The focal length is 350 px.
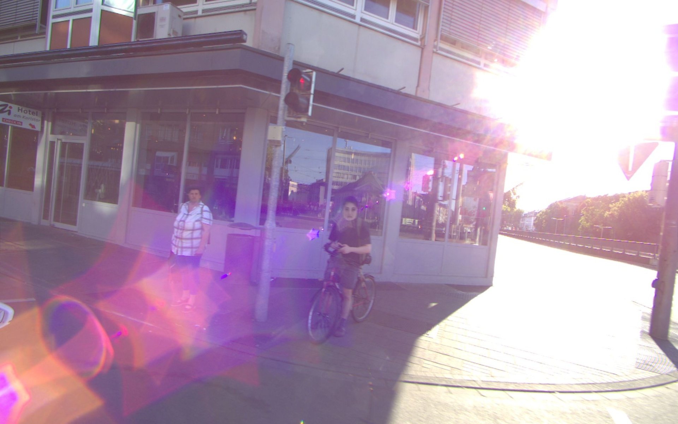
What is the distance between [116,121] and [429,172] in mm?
10729

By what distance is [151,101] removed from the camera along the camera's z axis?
6.99 metres

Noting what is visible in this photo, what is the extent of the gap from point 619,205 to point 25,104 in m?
101

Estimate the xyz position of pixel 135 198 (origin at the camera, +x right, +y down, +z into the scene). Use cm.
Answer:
(-469, -50, 798)

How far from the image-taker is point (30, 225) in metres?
9.14

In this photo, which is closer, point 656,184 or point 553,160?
point 656,184

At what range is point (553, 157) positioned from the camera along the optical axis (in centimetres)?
853

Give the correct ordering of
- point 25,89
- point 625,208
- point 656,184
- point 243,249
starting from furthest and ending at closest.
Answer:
point 625,208, point 25,89, point 656,184, point 243,249

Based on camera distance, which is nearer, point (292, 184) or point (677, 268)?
point (677, 268)

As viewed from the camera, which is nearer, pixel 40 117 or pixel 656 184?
pixel 656 184

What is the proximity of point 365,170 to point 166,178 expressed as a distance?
9.32m

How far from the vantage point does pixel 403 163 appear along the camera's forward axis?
25.9ft

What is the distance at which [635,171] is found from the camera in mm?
6809

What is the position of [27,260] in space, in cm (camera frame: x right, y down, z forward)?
(-534, 64, 594)

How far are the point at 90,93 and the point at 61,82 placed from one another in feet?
2.90

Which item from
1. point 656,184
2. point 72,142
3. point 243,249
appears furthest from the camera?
point 72,142

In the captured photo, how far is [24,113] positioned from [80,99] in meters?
2.62

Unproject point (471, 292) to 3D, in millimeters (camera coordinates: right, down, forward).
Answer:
(3085, 1606, 8187)

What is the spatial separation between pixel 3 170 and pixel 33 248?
653 centimetres

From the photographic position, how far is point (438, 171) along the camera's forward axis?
12965 mm

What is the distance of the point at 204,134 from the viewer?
12380mm

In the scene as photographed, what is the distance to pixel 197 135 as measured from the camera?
12857mm

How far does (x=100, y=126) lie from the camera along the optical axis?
11.0 metres
